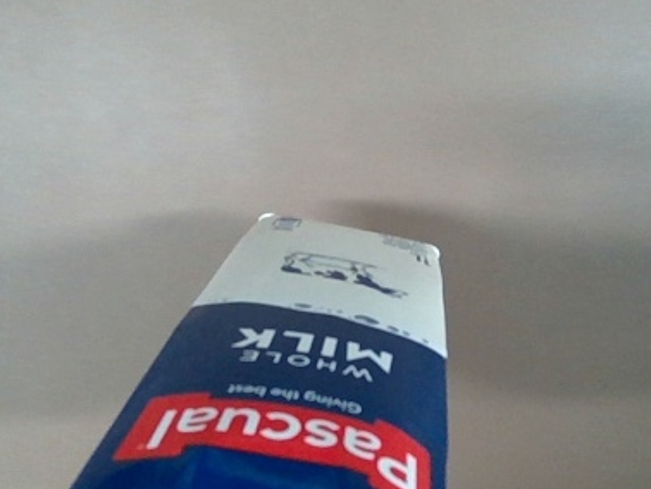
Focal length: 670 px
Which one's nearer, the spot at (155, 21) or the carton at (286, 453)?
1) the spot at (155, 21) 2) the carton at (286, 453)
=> 2) the carton at (286, 453)
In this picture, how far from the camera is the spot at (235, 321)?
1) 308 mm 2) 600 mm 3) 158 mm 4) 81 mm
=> 3) 158 mm
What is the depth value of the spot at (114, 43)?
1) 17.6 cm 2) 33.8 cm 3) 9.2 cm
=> 2) 33.8 cm
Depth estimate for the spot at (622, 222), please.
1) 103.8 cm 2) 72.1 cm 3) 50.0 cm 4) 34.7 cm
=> 4) 34.7 cm
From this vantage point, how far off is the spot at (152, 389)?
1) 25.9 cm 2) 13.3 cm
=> 2) 13.3 cm
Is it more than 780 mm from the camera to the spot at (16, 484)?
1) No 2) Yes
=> 1) No
